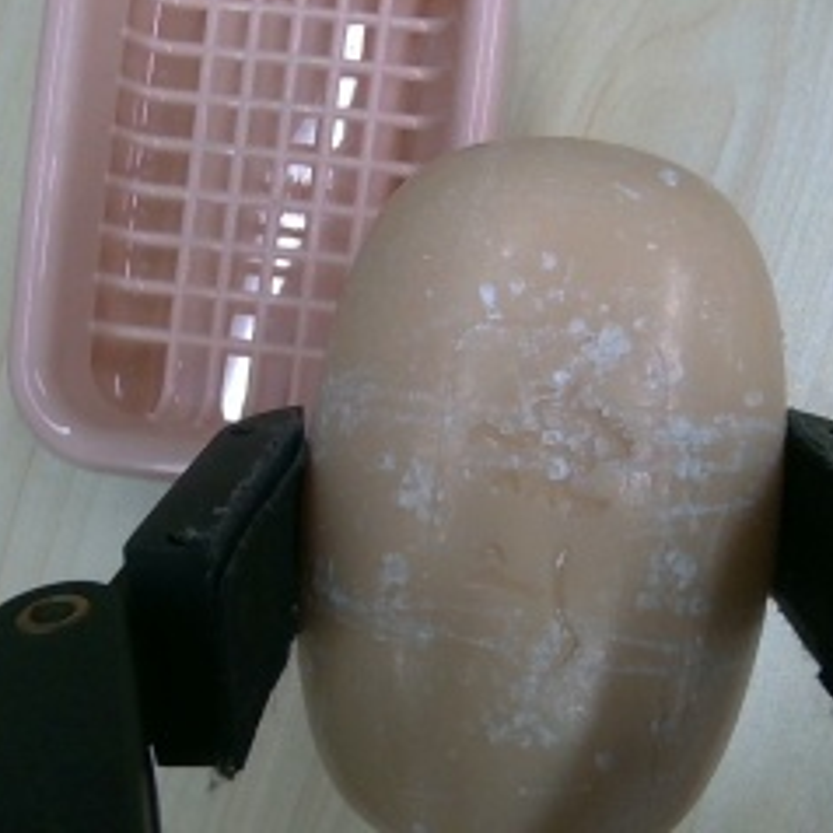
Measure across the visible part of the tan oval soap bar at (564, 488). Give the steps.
Actual size ≈ 5.1 cm
Opposite edges: (309, 478), (774, 498)
Size in the image = √((774 - 309)² + (498 - 478)²) = 465 px
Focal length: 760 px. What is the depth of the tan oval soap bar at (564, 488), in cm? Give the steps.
Depth = focal length × actual size / size in the image = 760 × 5.1 / 465 = 8.3 cm
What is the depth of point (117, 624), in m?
0.064
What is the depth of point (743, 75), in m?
0.165
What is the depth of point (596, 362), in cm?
7.6
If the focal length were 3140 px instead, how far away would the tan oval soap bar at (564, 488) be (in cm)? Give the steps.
Depth = focal length × actual size / size in the image = 3140 × 5.1 / 465 = 34.4 cm
